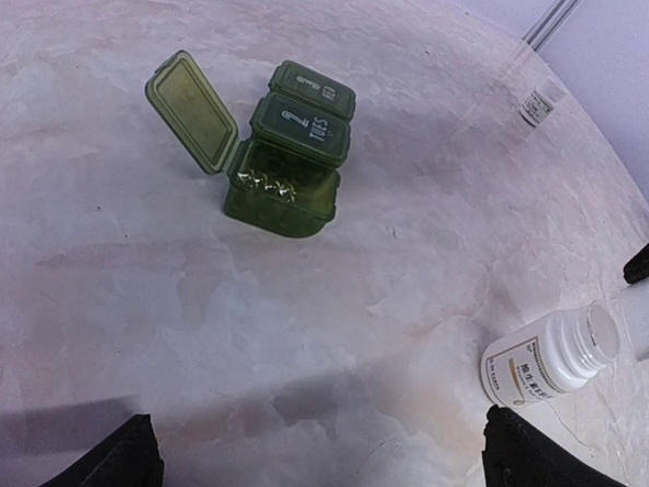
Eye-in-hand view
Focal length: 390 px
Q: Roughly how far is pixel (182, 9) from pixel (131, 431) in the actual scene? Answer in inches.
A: The estimated distance from pixel (131, 431) to pixel (182, 9) is 9.7in.
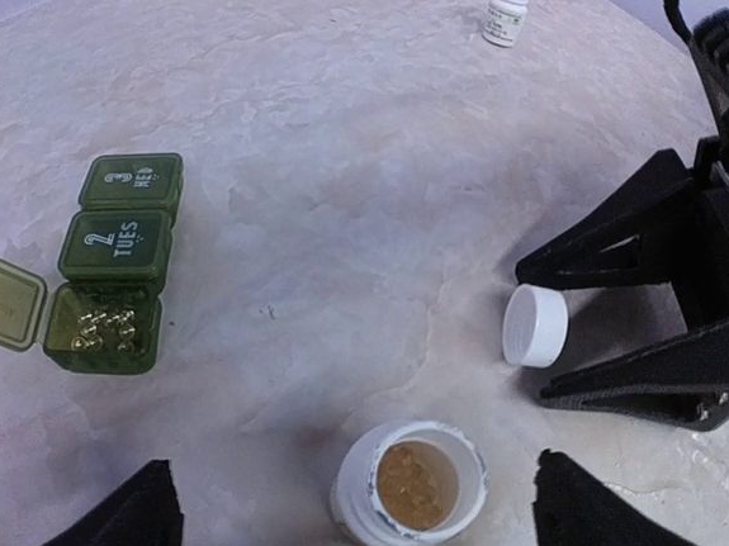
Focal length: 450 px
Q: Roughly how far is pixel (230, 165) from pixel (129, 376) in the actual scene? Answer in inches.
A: The estimated distance from pixel (129, 376) to pixel (230, 165) is 4.2in.
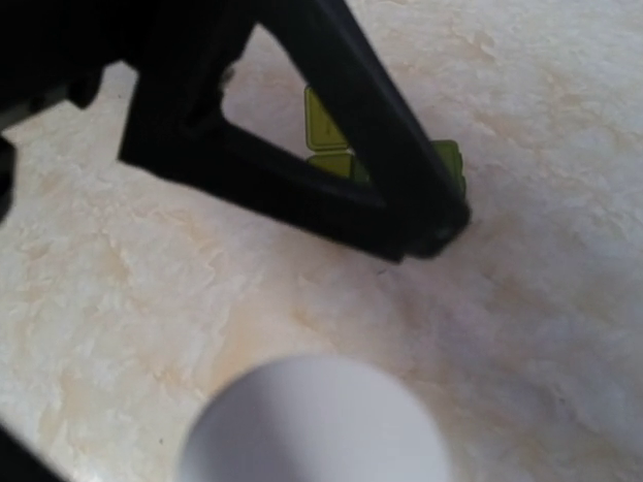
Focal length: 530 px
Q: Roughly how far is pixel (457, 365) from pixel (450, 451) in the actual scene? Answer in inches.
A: The estimated distance from pixel (450, 451) to pixel (457, 365) is 1.6in.
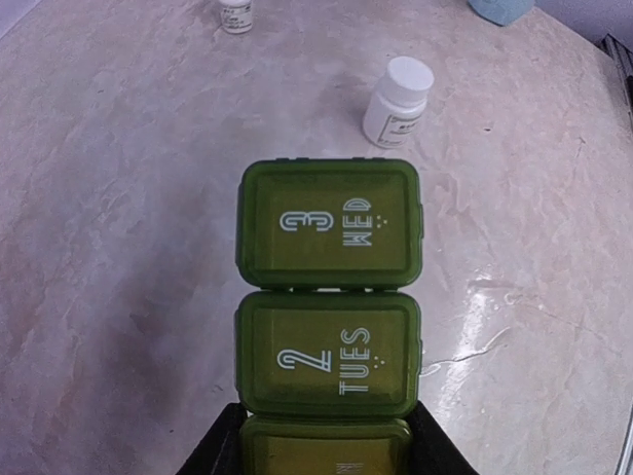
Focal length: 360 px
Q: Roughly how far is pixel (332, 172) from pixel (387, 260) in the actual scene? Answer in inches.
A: The estimated distance from pixel (387, 260) to pixel (332, 172) is 0.9in.
